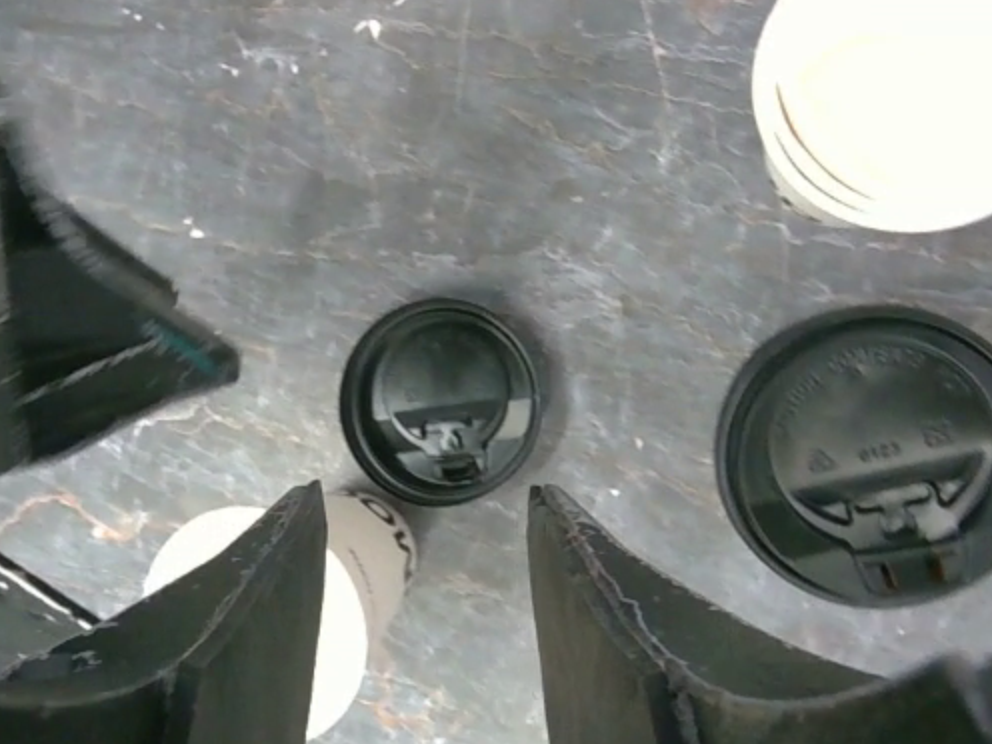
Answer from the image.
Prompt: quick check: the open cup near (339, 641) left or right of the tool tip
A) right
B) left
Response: B)

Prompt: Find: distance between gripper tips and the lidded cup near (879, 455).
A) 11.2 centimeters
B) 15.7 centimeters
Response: B)

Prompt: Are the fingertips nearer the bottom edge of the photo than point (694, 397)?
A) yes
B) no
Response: A)

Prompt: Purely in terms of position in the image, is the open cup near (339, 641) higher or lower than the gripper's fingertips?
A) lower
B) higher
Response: A)

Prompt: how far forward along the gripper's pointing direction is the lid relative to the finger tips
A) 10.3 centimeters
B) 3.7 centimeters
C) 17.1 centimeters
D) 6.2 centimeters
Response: C)

